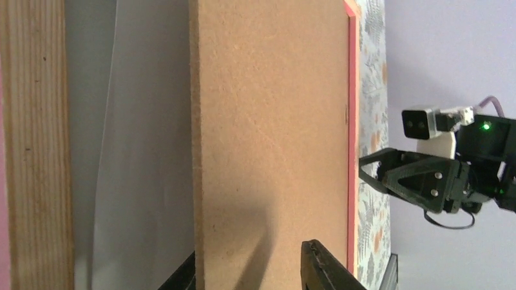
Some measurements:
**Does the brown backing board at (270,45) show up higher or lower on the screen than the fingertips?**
Higher.

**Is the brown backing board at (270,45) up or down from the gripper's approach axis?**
Up.

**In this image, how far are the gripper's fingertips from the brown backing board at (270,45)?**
Roughly 8.8 centimetres.

